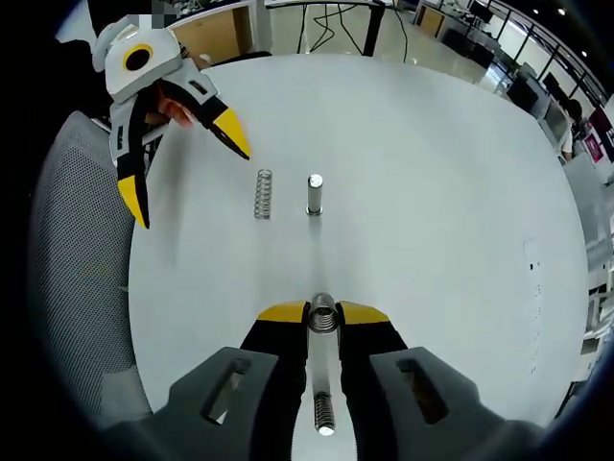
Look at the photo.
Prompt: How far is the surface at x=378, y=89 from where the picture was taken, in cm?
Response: 30.5

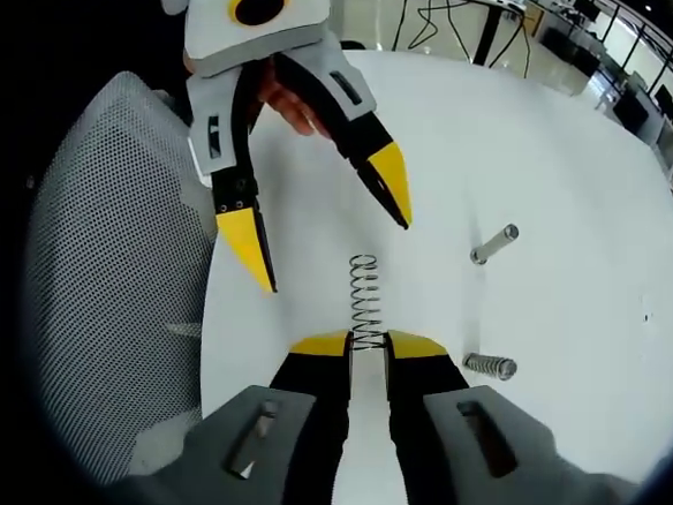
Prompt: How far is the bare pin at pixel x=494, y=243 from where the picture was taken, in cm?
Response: 16.1

